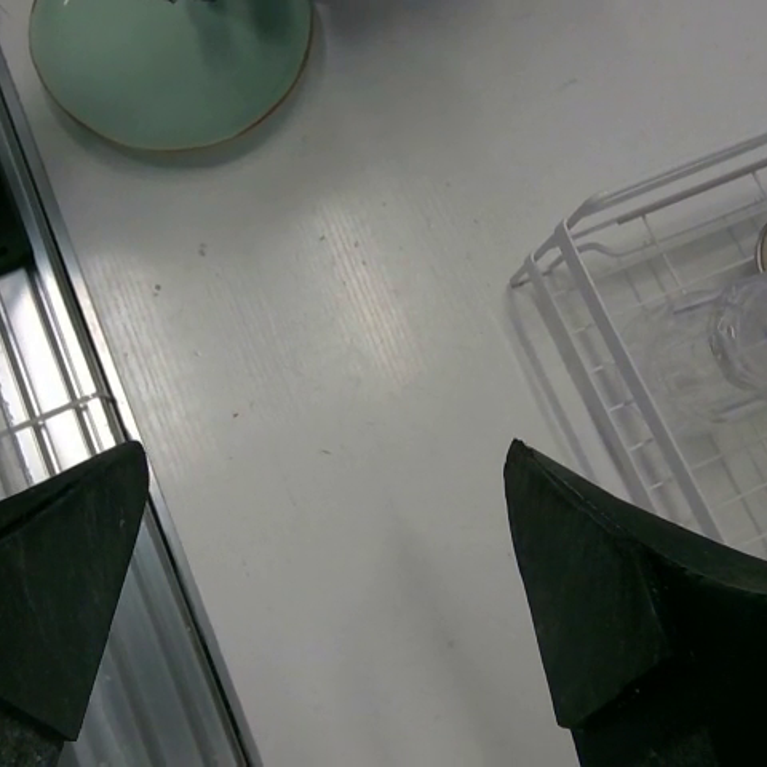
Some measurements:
Input: Please report the distance between the fingertips and the dish rack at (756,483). I need it in cm. Digits only.
Output: 39.2
